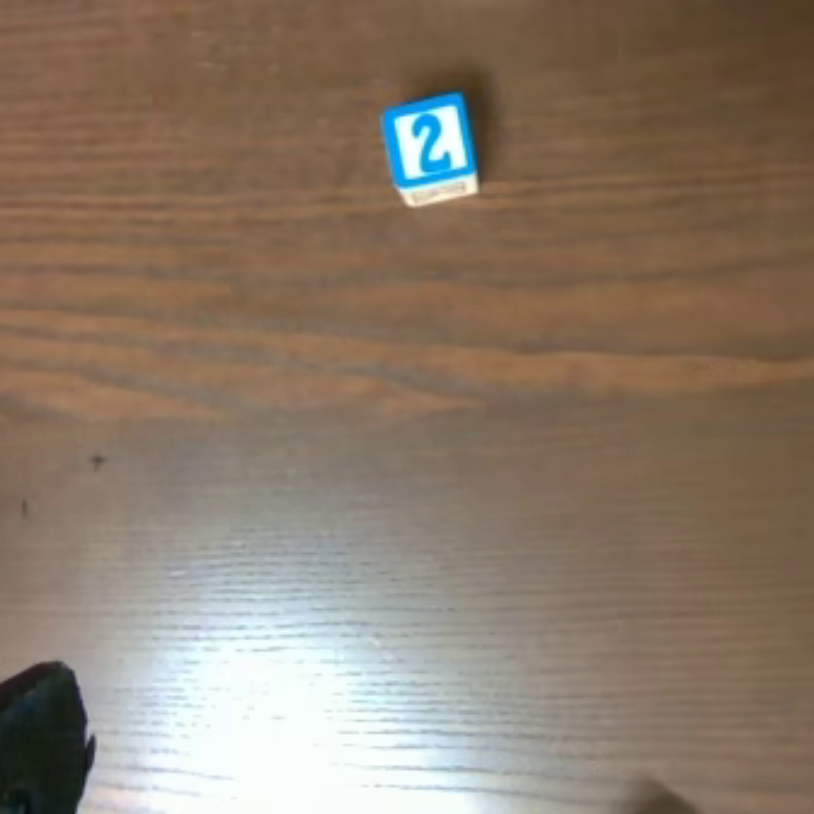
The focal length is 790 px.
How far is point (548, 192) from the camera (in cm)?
30.7
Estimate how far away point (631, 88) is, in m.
0.303
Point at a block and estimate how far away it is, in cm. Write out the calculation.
Position in the image: (427, 134)
Opposite edges: (391, 159), (471, 142)
Apparent span = √((471 - 391)² + (159 - 142)²) = 82 px
Real span ≈ 2.9 cm
Distance = focal length · real span / apparent span = 790 · 2.9 / 82 = 27.9 cm
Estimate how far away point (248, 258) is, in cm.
31.7
